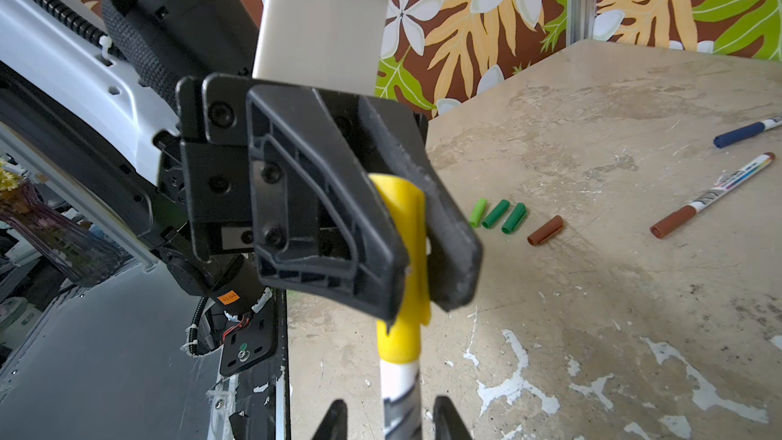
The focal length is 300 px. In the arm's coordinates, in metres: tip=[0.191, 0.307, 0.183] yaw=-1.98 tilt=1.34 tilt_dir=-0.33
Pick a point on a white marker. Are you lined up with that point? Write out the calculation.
White marker: at (402, 423)
Where the gripper would land if lowered straight down: (383, 415)
Error right in the image ≈ 0.007 m
Error up in the image ≈ -0.004 m
Image right, in the arm's axes = (cos(yaw), sin(yaw)) = (cos(-1.98), sin(-1.98)) = (-0.398, -0.917)
Image up, in the arm's axes = (-sin(yaw), cos(yaw)) = (0.917, -0.398)
Move = error right · image right + error up · image up = 0.007 · (-0.398, -0.917) + (-0.004) · (0.917, -0.398) = (-0.006, -0.005) m
Goal = tip + move = (0.191, 0.307) + (-0.006, -0.005) = (0.185, 0.302) m
Length of the move = √((-0.006)² + (-0.005)²) = 0.008 m
Lined up (within 0.02 m)? 0.008 < 0.02, so yes
